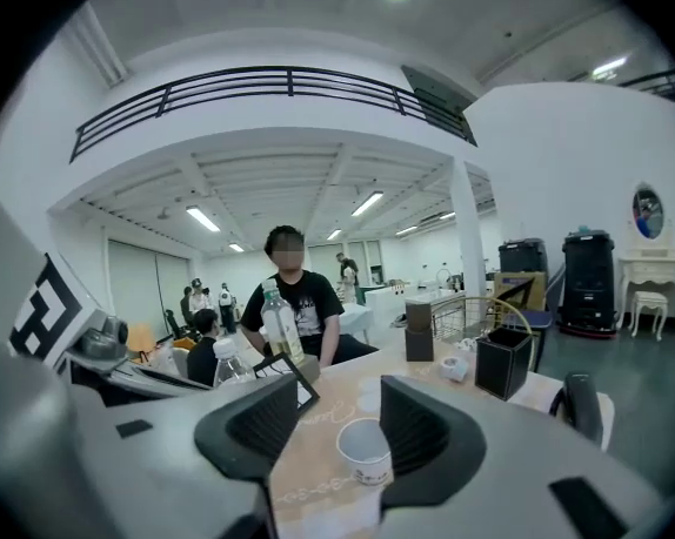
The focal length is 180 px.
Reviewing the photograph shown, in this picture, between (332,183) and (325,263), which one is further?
(325,263)

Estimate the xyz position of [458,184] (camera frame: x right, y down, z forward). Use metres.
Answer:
(1.683, -1.228, 2.122)

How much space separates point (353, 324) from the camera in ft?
6.624

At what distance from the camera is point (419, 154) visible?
6.598ft

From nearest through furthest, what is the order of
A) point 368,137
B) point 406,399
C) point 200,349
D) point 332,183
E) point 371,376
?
point 406,399 < point 371,376 < point 200,349 < point 368,137 < point 332,183

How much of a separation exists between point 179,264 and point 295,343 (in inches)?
216.31

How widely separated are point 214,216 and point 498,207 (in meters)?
4.996

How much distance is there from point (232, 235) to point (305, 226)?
1.905 m

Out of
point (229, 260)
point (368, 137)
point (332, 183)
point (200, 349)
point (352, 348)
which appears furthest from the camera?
point (229, 260)

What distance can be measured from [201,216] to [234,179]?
81.3cm

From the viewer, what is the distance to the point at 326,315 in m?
0.943

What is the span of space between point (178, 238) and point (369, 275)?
16.621 feet

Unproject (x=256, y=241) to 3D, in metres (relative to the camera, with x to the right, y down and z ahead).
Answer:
(-2.311, -0.834, 4.874)

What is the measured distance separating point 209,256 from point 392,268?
5.359 meters

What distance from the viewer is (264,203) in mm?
3154

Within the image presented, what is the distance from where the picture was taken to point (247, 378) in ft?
0.707

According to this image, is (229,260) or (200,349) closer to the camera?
(200,349)

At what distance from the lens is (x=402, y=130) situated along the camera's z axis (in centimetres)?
177.1

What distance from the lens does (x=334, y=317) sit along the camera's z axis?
945mm

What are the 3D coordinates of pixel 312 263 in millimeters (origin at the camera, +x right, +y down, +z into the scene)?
(-721, -170, 5039)

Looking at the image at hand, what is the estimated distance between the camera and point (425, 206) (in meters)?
4.294

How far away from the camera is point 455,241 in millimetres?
4287

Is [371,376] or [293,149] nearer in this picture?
[371,376]
